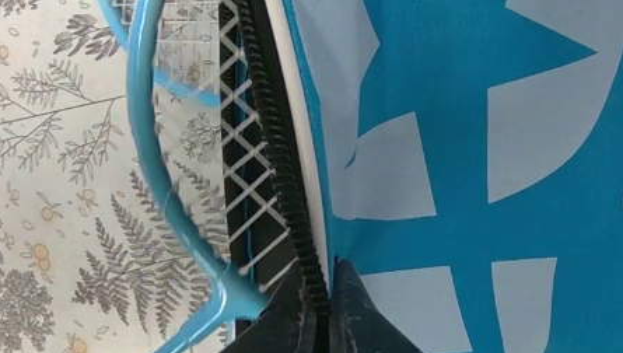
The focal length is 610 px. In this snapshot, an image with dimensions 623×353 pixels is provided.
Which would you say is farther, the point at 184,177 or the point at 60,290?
the point at 60,290

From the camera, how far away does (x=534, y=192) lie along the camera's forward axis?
223 mm

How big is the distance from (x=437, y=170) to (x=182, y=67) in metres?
0.148

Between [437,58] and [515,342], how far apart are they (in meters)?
0.113

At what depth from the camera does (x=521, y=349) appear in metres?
0.232

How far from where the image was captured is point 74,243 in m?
0.347

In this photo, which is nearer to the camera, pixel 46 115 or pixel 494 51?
pixel 494 51

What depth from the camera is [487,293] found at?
0.751ft

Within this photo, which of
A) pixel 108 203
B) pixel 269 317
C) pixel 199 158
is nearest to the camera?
pixel 269 317

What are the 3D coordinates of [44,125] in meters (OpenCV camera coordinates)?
(-0.152, -0.029, 0.348)

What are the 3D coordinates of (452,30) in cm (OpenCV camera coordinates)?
(5.1, -5.3, 21.9)

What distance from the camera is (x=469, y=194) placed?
0.226 meters

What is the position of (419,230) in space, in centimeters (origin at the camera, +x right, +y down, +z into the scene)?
(4.1, 2.1, 22.8)

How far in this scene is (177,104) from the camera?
0.312m

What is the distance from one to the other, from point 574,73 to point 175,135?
192mm

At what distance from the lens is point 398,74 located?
225mm

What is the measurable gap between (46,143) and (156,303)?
11.1 cm

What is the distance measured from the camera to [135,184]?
327 millimetres

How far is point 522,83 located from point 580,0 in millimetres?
34

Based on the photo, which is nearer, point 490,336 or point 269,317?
point 269,317

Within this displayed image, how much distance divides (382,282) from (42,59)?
0.775ft

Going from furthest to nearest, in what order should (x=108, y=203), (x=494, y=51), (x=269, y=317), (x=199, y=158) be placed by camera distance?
(x=108, y=203) → (x=199, y=158) → (x=494, y=51) → (x=269, y=317)

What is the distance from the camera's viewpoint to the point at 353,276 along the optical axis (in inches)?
4.99
